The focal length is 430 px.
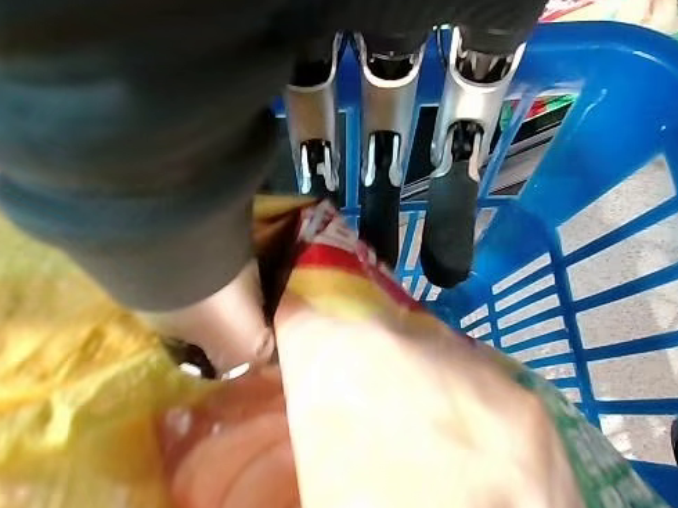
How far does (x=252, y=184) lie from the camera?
7.5 centimetres

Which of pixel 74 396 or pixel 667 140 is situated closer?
pixel 74 396

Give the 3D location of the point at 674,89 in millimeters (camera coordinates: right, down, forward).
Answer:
(114, -56, 159)

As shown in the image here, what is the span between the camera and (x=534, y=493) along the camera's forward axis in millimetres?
84

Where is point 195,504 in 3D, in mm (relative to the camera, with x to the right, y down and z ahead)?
(-29, 51, 85)

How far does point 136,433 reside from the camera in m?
0.094

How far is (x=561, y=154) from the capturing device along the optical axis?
0.678ft

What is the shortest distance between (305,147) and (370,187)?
2.4 centimetres

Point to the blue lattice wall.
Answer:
[666,195]

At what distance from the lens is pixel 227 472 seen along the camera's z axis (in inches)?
3.48

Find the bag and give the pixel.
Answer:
(417, 445)

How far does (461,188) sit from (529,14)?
62mm

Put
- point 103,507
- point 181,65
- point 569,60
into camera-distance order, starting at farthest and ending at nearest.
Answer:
point 569,60, point 103,507, point 181,65

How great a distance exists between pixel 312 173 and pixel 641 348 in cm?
17.0

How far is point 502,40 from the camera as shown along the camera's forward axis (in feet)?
0.318

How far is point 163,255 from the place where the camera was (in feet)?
0.249

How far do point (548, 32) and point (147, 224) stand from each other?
15.0 centimetres

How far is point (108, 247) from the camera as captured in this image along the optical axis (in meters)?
0.070

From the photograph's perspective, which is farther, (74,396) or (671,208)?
(671,208)
